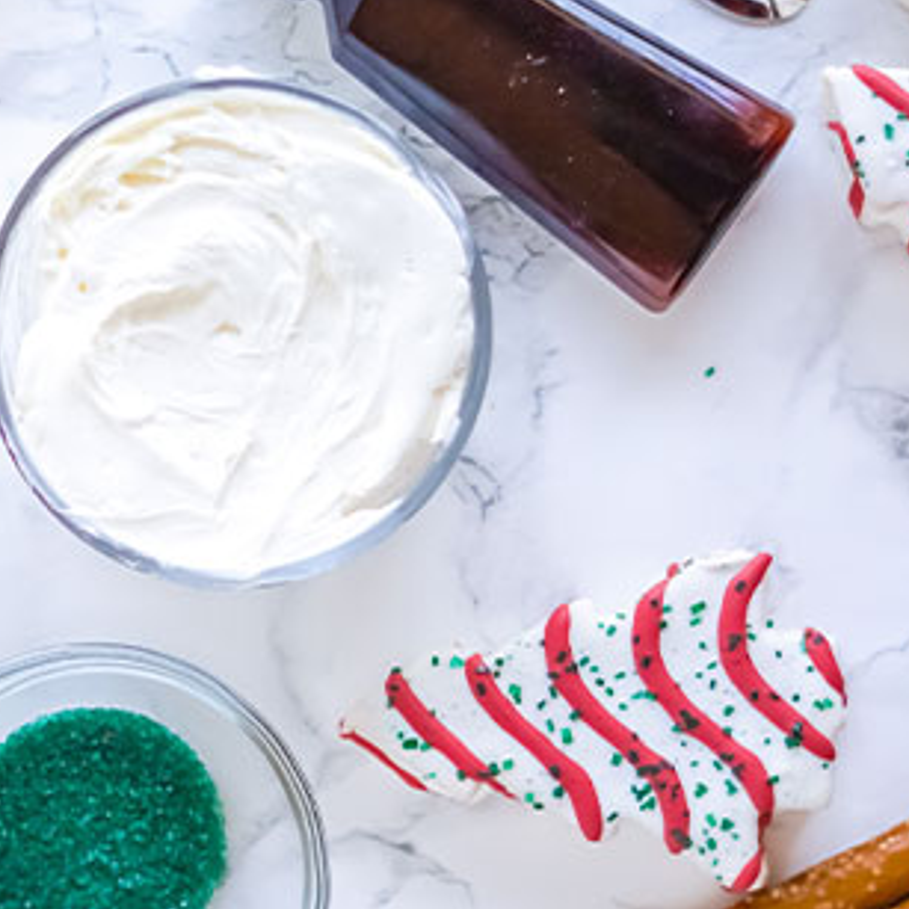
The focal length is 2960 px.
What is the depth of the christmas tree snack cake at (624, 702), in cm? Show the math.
Edge pixels: (342, 724), (846, 721)
True size ≈ 9.8 cm
Size in pixels = sqrt((846 - 342)^2 + (724 - 721)^2) = 504 px
Distance = focal length * true size / size in pixels = 2960 * 9.8 / 504 = 57.6 cm
